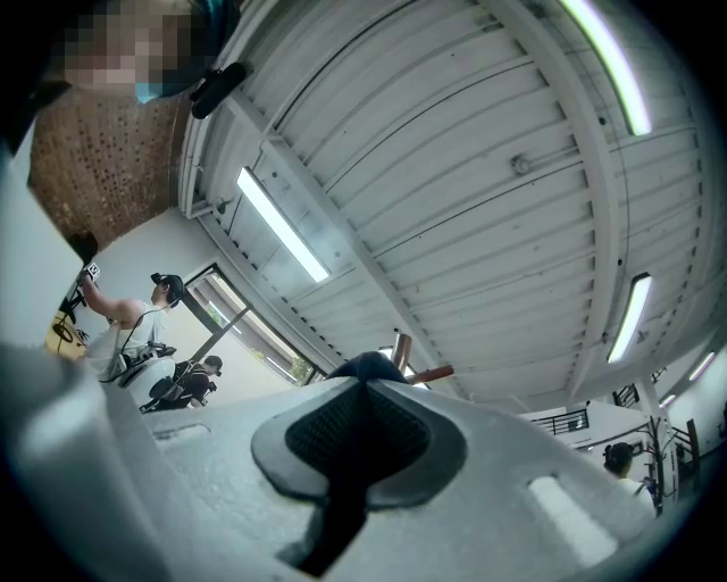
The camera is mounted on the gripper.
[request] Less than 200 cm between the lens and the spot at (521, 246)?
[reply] Yes
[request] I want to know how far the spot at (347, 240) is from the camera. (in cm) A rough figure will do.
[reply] Its depth is about 134 cm.
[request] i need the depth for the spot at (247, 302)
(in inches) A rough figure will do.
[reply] Somewhere near 98 in.
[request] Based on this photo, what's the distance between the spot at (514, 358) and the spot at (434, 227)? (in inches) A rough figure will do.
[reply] About 75 in.
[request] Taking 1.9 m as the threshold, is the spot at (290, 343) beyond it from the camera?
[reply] Yes
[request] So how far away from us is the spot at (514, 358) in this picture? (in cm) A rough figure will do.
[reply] I'd estimate 167 cm.
